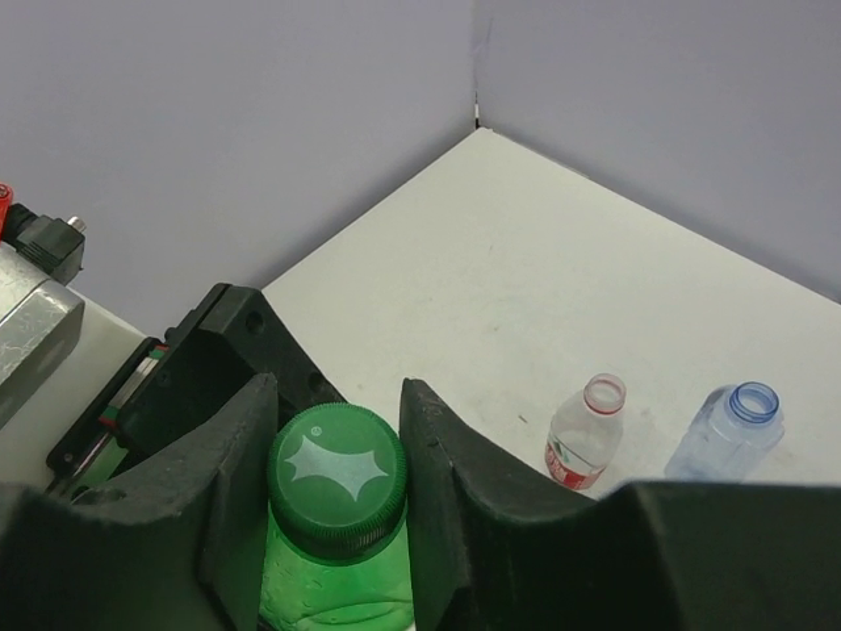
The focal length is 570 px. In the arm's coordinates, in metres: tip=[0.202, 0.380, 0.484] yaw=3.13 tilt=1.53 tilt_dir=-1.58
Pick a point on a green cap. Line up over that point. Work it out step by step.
Green cap: pixel (335, 456)
Going straight down, the gripper lands: below the picture
Offset right in the picture ≈ 0.002 m
Offset up in the picture ≈ -0.025 m, ignoring height (the point only appears above the landing spot because of the viewpoint)
Picture right, in the arm's axes = (cos(yaw), sin(yaw)) = (cos(3.13), sin(3.13)) = (-1.000, 0.012)
Picture up, in the arm's axes = (-sin(yaw), cos(yaw)) = (-0.012, -1.000)
Move = offset right × picture right + offset up × picture up = 0.002 × (-1.000, 0.012) + (-0.025) × (-0.012, -1.000) = (-0.002, 0.025) m
Target = tip + move = (0.202, 0.380) + (-0.002, 0.025) = (0.200, 0.405) m
Length of the move = √((-0.002)² + 0.025²) = 0.025 m
Lined up before the move (within 0.02 m)? 0.025 ≥ 0.02, so no
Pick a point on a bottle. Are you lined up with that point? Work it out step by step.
Bottle: pixel (588, 423)
Going straight down, the gripper lands: below the picture
Offset right in the picture ≈ 0.138 m
Offset up in the picture ≈ 0.142 m
Picture right, in the arm's axes = (cos(yaw), sin(yaw)) = (cos(3.13), sin(3.13)) = (-1.000, 0.012)
Picture up, in the arm's axes = (-sin(yaw), cos(yaw)) = (-0.012, -1.000)
Move = offset right × picture right + offset up × picture up = 0.138 × (-1.000, 0.012) + 0.142 × (-0.012, -1.000) = (-0.140, -0.140) m
Target = tip + move = (0.202, 0.380) + (-0.140, -0.140) = (0.062, 0.240) m
Length of the move = √((-0.140)² + (-0.140)²) = 0.198 m
Lined up (within 0.02 m)? 0.198 ≥ 0.02, so no
